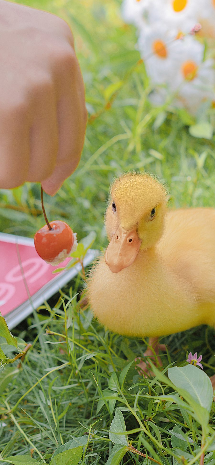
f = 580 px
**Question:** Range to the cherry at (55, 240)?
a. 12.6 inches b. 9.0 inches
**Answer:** a.

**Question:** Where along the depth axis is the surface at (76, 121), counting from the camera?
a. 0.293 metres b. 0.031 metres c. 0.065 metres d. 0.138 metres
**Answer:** a.

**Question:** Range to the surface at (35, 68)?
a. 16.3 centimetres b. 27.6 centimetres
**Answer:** b.

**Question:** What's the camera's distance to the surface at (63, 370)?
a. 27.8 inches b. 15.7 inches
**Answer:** b.

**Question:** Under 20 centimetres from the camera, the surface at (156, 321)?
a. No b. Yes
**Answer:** a.

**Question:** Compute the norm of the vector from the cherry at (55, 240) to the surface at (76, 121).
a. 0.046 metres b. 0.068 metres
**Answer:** b.

